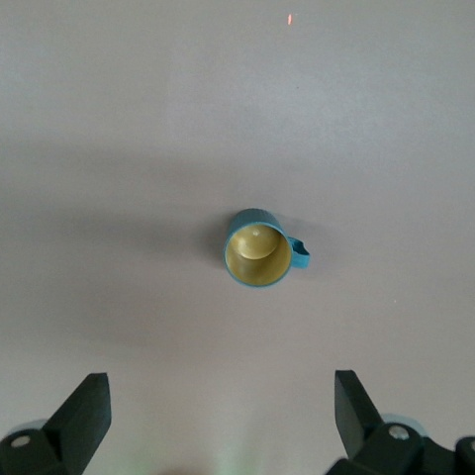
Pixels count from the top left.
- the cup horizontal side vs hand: right
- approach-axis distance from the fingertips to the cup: 381 millimetres
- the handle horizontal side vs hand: right
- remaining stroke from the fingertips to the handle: 308 millimetres
